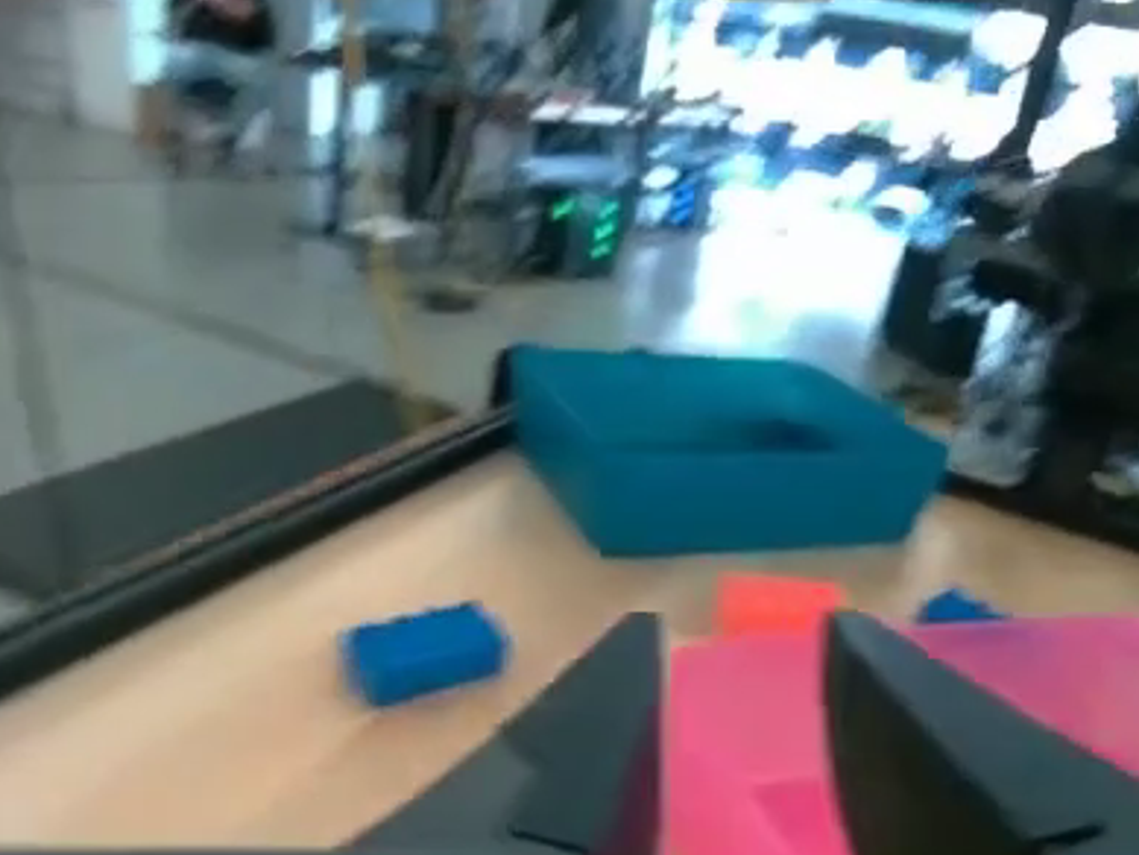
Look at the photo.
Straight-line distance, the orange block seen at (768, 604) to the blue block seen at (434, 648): 175 millimetres.
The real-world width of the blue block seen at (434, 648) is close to 33 millimetres.
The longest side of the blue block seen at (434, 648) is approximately 66 millimetres.
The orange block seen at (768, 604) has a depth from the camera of 488 millimetres.
